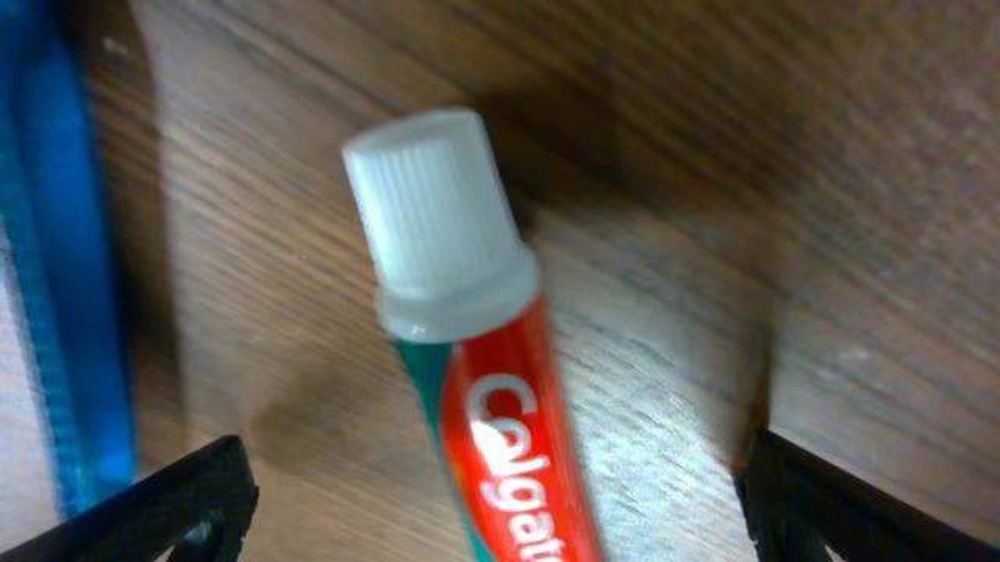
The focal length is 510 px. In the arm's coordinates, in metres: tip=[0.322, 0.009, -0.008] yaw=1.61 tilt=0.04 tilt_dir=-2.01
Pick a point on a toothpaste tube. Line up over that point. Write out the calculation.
Toothpaste tube: pixel (457, 266)
Spot straight below the gripper: (496, 461)
Offset right in the image ≈ -0.004 m
Offset up in the image ≈ 0.048 m
Image right, in the arm's axes = (cos(yaw), sin(yaw)) = (cos(1.61), sin(1.61)) = (-0.039, 0.999)
Image up, in the arm's axes = (-sin(yaw), cos(yaw)) = (-0.999, -0.039)
Move = offset right * image right + offset up * image up = -0.004 * (-0.039, 0.999) + 0.048 * (-0.999, -0.039) = (-0.048, -0.006) m
Target = tip + move = (0.322, 0.009) + (-0.048, -0.006) = (0.274, 0.003) m
Length of the move = sqrt((-0.048)^2 + (-0.006)^2) = 0.048 m
Lined up to begin with (within 0.02 m)? 0.048 >= 0.02, so no
